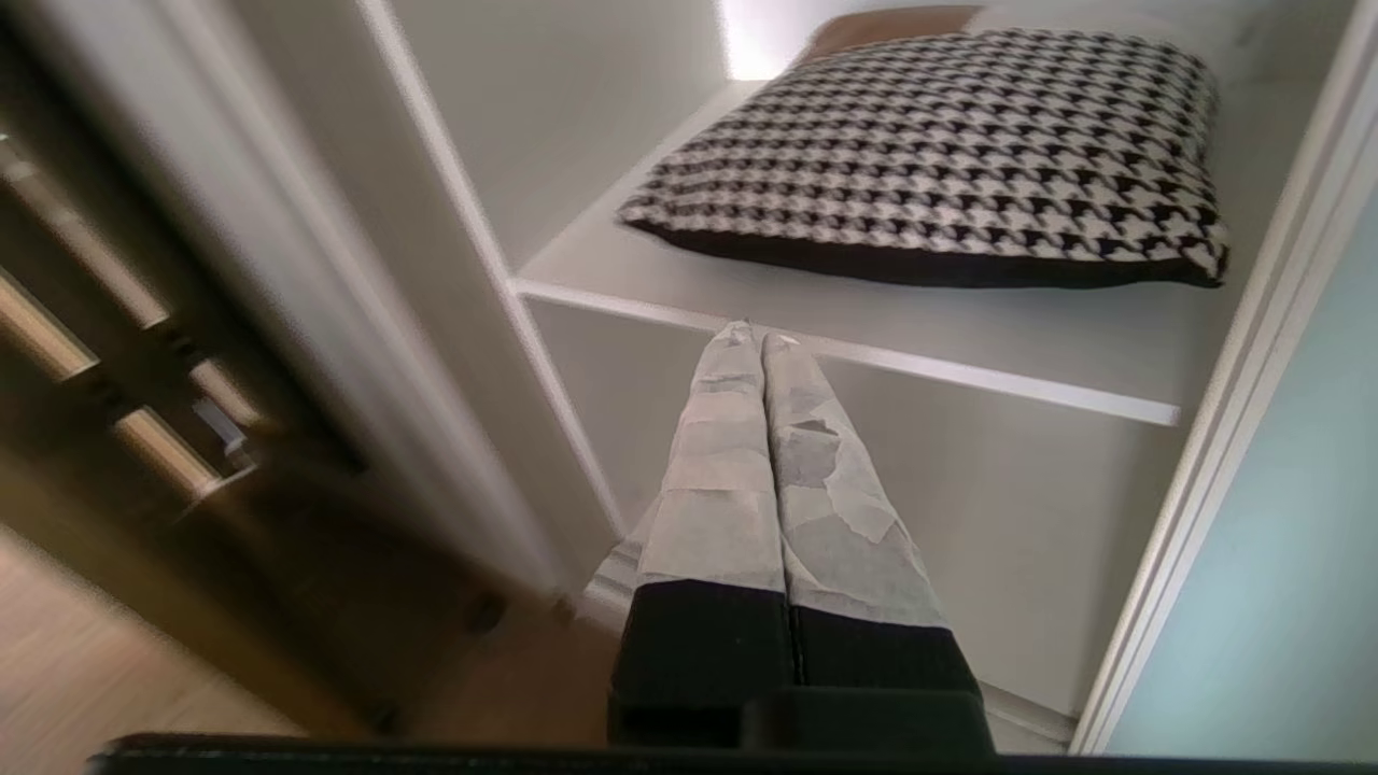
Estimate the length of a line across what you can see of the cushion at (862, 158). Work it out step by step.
Real span ~ 38.3 cm
Edge pixels: (664, 158), (1207, 158)
Span in pixels = 1207 - 664 = 543 px
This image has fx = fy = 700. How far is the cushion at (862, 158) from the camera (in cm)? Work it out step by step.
Depth = focal length * real span / span in pixels = 700 * 38.3 / 543 = 49.4 cm
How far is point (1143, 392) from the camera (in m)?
0.430
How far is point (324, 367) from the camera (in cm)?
77.6
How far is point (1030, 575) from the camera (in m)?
0.828
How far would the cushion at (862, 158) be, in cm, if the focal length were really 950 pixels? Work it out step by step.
Depth = focal length * real span / span in pixels = 950 * 38.3 / 543 = 67.0 cm
